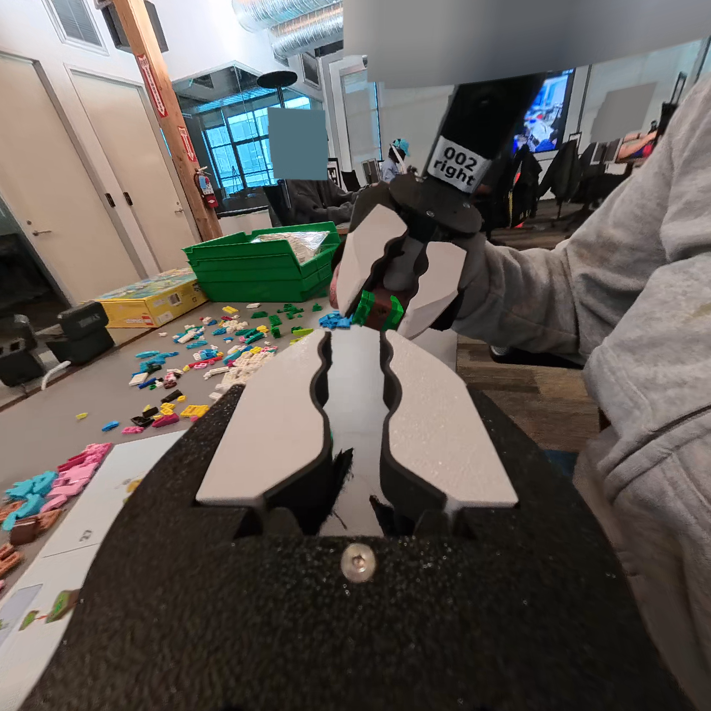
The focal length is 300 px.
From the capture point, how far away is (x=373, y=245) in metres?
0.176

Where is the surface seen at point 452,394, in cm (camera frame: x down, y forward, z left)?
(1.2, 9.1, -3.0)

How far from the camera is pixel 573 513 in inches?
2.39

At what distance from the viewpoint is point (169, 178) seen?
4.409 meters

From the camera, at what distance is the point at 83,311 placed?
48.2 cm

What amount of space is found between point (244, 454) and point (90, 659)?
37 mm

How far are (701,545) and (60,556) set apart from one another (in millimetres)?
364

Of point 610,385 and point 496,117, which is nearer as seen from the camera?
point 496,117

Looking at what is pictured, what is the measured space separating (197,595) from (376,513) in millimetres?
184

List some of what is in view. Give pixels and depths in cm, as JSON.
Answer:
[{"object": "assembly", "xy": [379, 311], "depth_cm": 15.4}, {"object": "grey table", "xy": [57, 415], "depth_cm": 37.5}, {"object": "yellow box", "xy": [150, 296], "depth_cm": 59.7}, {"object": "open booklet", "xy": [77, 538], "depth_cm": 22.2}]

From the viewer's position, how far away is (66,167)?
10.712 ft

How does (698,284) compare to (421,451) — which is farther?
(698,284)

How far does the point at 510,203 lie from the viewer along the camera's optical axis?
282.3 centimetres

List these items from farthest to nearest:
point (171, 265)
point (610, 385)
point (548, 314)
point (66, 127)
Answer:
point (171, 265), point (66, 127), point (548, 314), point (610, 385)

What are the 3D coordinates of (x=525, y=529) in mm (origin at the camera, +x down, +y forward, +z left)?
(34, 58, -33)

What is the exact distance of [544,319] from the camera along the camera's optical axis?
1.100ft

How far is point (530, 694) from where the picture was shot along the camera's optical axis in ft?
0.123

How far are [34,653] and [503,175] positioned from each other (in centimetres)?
339.4
